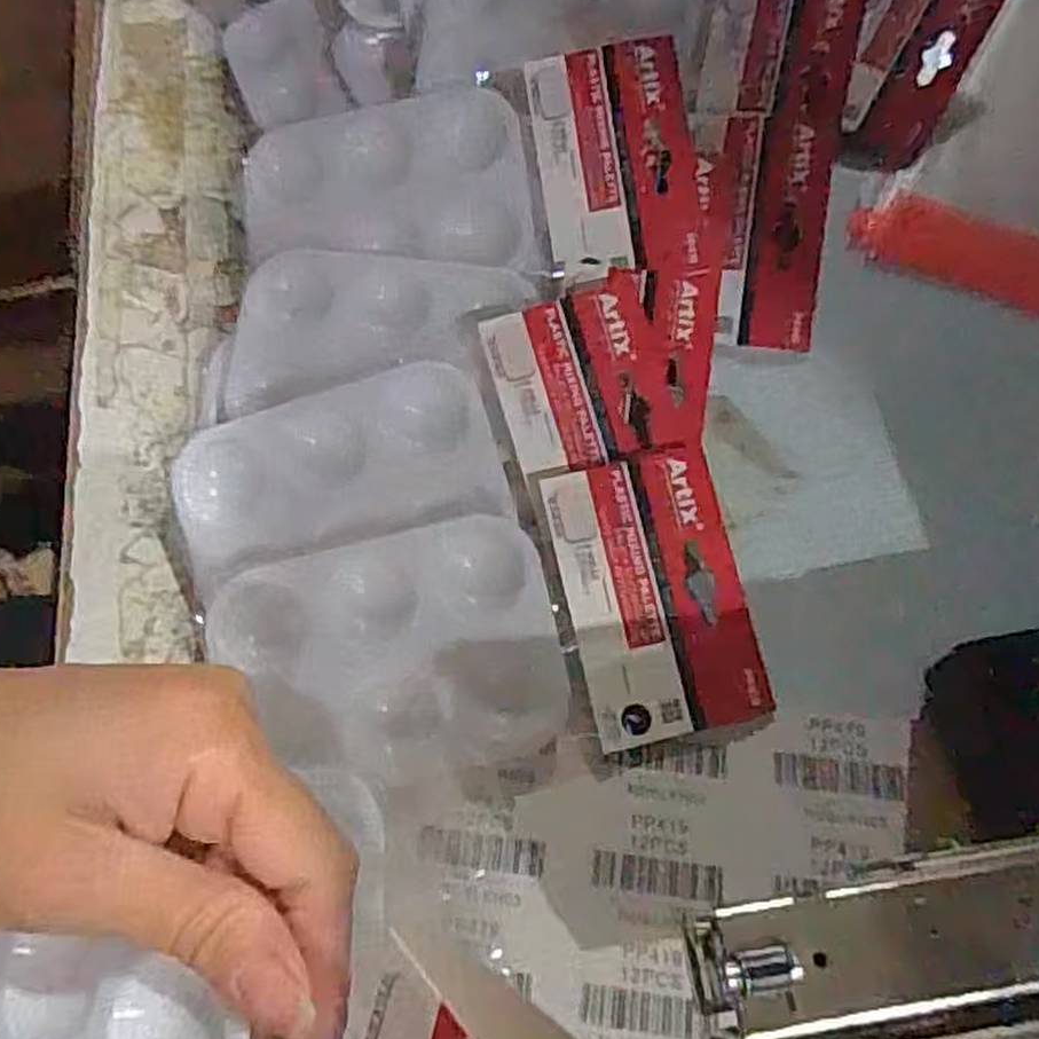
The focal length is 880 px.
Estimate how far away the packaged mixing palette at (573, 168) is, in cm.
37.7
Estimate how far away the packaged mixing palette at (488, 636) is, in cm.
31.9
